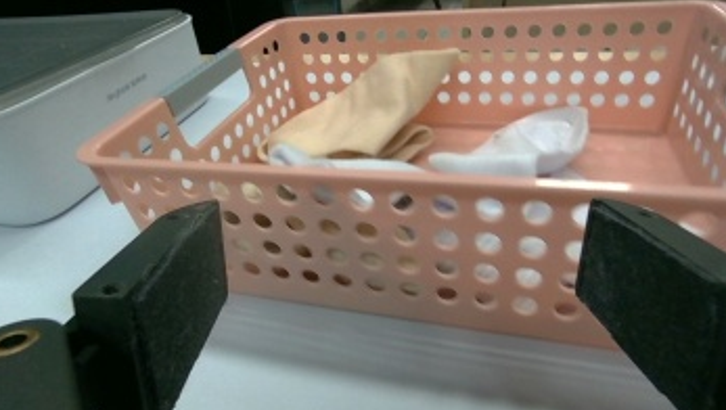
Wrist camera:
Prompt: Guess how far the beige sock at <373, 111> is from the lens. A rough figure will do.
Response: 29 cm

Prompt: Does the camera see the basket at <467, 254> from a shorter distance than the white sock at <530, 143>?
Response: yes

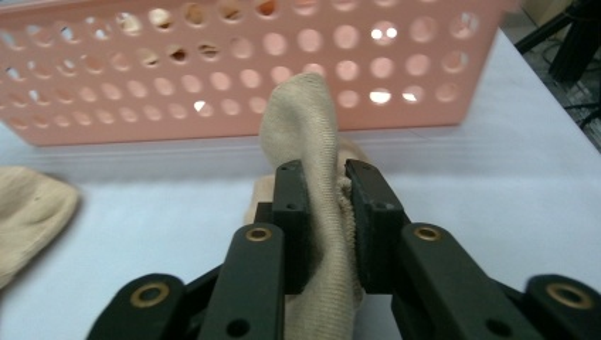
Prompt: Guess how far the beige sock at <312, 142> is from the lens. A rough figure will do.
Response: 10 cm

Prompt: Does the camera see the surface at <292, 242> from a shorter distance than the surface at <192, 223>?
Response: yes

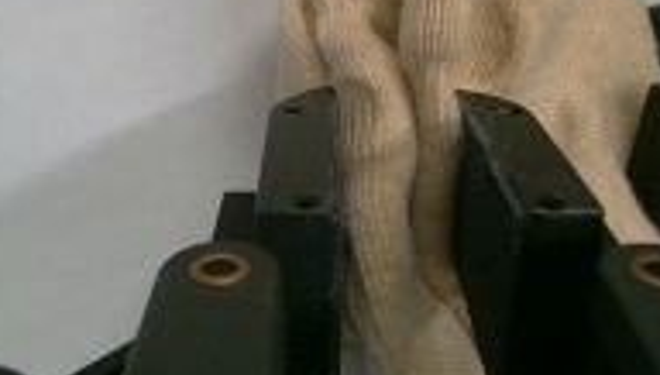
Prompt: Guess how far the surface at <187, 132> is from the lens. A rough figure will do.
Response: 11 cm

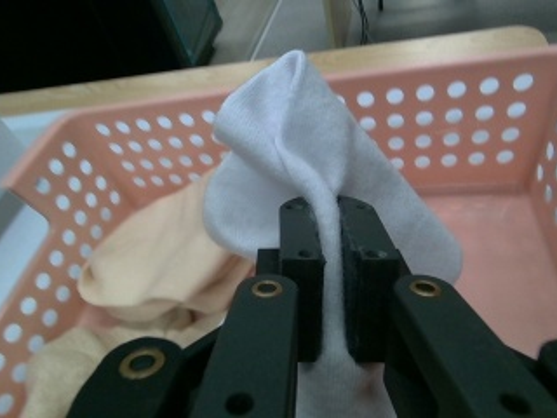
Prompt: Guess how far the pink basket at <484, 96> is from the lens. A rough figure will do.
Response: 19 cm

